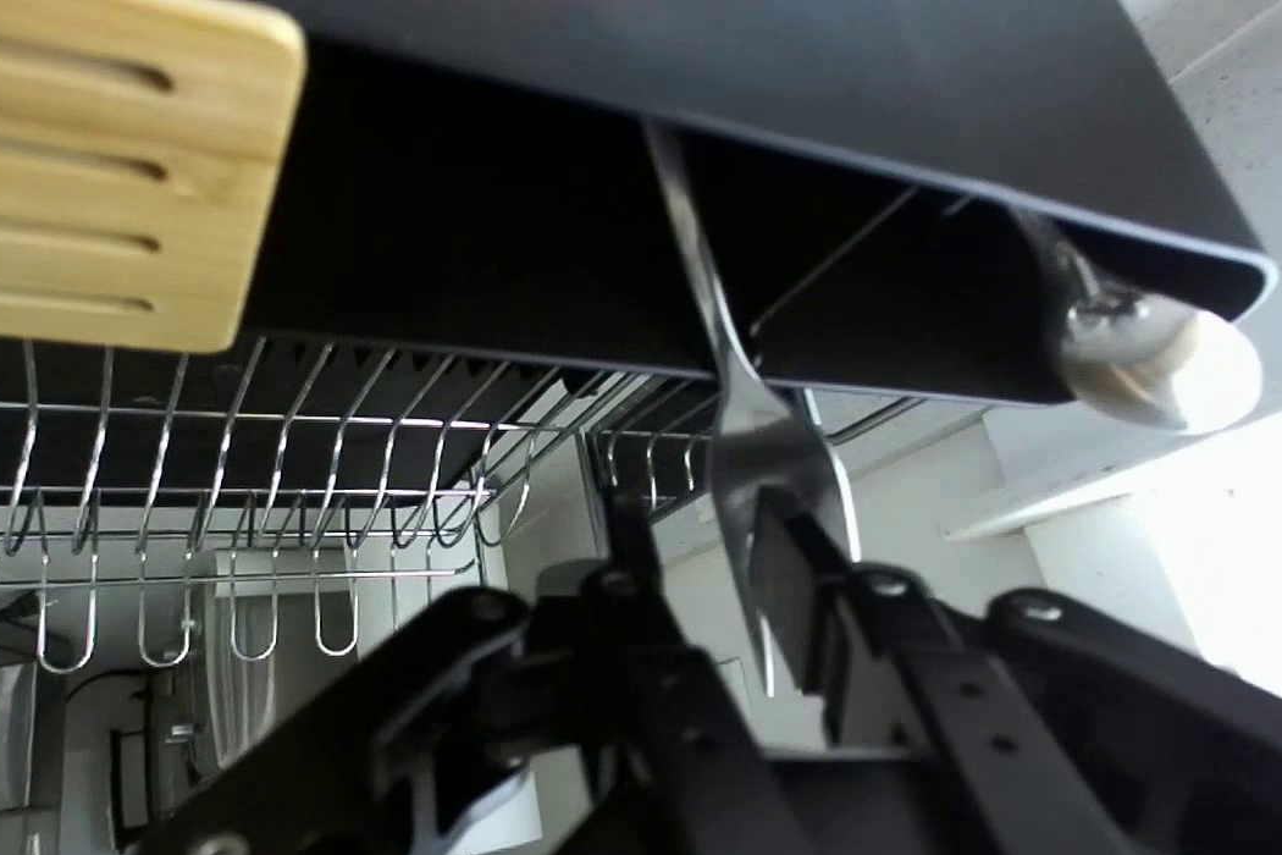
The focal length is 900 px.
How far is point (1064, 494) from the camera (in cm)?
42.0
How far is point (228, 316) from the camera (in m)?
0.125
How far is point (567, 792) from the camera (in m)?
0.869
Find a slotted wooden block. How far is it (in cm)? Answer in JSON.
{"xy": [17, 159], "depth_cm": 9.4}
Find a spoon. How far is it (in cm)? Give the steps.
Location: (1158, 360)
Edges: (1079, 398), (1141, 290)
Apparent size = √((1141 - 1079)² + (398 - 290)²) = 125 px
Actual size ≈ 2.9 cm
Distance = focal length · actual size / apparent size = 900 · 2.9 / 125 = 20.9 cm
